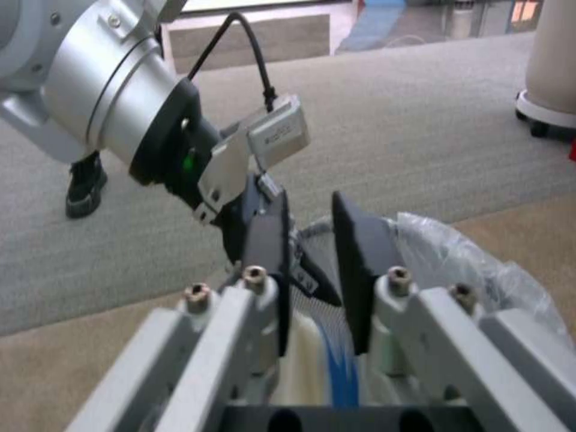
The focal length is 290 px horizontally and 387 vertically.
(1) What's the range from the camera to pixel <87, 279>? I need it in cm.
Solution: 82.0 centimetres.
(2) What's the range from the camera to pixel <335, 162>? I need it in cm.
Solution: 124.4 centimetres.
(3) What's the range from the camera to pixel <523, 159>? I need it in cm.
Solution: 114.5 centimetres.
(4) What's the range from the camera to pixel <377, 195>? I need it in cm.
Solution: 104.5 centimetres.
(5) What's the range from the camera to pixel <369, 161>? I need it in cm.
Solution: 122.6 centimetres.
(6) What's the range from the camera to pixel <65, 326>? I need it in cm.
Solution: 70.7 centimetres.
